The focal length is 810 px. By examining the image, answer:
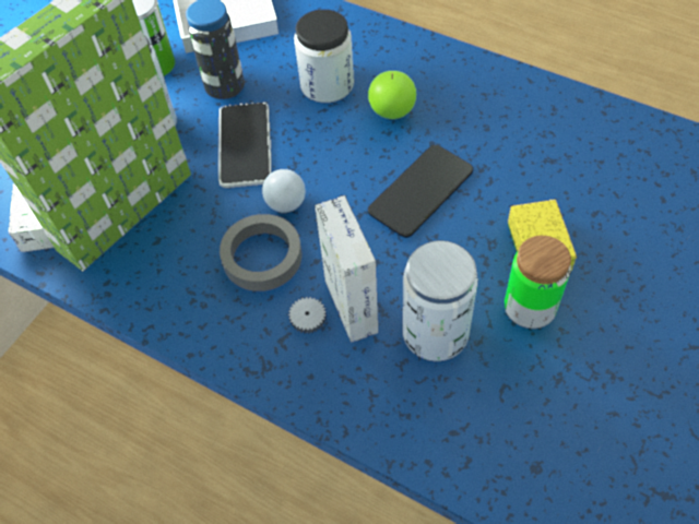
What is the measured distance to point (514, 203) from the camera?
3.569 feet

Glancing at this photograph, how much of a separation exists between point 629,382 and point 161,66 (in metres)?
0.803

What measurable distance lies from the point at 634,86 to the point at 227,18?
4.984ft

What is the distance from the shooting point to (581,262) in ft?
3.388

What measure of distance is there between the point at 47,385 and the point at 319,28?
1157 millimetres

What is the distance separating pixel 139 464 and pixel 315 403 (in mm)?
944

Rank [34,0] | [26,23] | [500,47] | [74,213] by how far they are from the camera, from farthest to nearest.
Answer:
[500,47], [34,0], [74,213], [26,23]

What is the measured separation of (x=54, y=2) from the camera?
0.867m

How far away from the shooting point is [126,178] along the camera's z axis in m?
1.033

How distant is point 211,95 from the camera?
1.210 m

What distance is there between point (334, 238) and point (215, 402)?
1046mm

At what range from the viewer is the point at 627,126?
115.2 centimetres

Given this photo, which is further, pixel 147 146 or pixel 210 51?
pixel 210 51

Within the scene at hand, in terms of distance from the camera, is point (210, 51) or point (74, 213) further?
point (210, 51)

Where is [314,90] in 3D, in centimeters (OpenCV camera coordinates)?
(-5.2, -25.0, 118.1)

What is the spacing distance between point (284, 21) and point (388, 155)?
32.8 centimetres

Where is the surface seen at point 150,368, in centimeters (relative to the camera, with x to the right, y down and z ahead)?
(-46.0, 24.6, 187.3)

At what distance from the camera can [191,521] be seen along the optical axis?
167.8 cm

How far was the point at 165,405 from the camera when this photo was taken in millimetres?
1821

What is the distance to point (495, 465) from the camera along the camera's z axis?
89.6 centimetres

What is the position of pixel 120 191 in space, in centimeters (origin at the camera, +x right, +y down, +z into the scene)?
(-29.3, -9.0, 103.8)

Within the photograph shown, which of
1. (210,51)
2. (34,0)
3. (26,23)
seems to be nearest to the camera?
(26,23)
